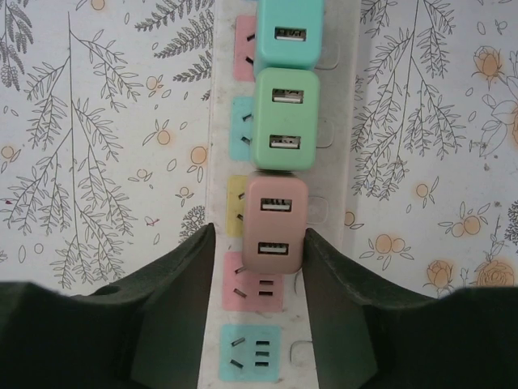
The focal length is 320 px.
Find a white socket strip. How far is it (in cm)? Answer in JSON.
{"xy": [346, 121], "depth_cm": 17.3}
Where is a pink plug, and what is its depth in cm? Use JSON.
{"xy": [275, 220], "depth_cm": 12.8}
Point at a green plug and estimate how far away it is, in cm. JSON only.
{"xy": [285, 121], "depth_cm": 12.6}
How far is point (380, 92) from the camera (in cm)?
20.1
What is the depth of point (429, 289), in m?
0.214
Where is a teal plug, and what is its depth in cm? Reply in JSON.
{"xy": [290, 32], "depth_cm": 12.6}
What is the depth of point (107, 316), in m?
0.047
